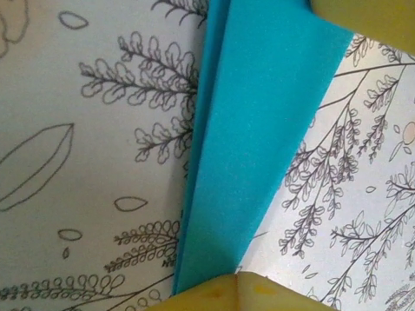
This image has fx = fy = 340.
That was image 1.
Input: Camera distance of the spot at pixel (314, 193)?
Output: 10.3 cm
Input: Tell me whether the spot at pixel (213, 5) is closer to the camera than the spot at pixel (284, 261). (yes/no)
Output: Yes
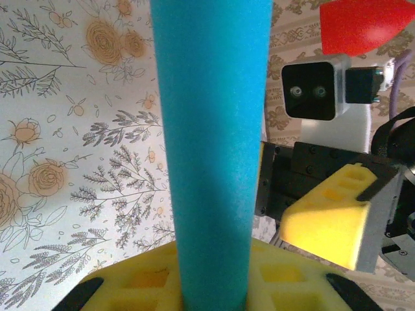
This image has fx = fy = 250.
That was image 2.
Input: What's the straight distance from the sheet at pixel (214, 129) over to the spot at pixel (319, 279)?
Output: 4.9 cm
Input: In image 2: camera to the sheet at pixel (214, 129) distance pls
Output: 4.1 cm
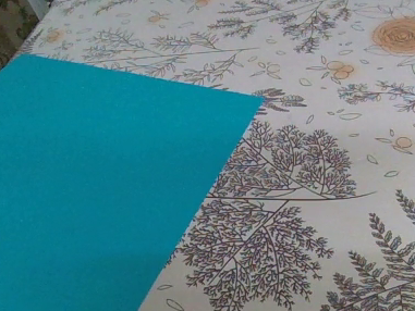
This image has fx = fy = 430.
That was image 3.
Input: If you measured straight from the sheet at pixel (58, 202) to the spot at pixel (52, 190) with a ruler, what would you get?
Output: 1.0 cm
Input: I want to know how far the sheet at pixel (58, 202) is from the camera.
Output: 22.2 cm
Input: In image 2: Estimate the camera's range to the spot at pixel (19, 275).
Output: 18.1 cm
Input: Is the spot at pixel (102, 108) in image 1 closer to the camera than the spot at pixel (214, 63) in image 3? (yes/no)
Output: Yes
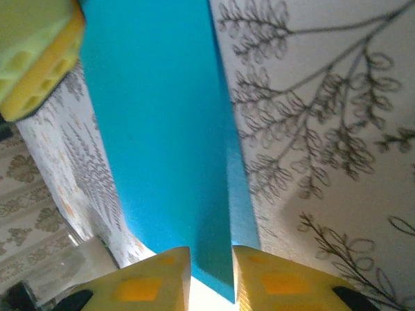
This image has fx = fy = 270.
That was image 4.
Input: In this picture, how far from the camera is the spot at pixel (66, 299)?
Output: 6.0 cm
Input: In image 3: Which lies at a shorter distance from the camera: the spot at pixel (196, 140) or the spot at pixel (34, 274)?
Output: The spot at pixel (34, 274)
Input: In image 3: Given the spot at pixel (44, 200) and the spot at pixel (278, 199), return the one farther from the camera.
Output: The spot at pixel (44, 200)
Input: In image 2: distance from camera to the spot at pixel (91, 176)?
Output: 23.3 cm
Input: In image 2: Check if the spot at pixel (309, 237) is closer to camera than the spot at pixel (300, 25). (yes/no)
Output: Yes
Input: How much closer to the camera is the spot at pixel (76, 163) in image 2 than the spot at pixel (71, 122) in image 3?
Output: 4.5 cm
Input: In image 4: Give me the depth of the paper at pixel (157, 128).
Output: 10.5 cm
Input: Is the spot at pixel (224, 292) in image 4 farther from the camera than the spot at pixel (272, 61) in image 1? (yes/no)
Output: Yes
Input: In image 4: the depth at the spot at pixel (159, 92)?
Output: 9.3 cm
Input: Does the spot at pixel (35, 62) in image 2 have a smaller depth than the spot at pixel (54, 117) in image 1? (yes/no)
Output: No
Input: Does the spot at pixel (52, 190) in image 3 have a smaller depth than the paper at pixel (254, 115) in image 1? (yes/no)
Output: No
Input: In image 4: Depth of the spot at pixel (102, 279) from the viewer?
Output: 6.8 cm
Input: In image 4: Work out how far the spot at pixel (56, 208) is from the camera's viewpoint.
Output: 66.4 cm
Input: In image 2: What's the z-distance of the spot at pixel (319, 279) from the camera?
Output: 6.2 cm
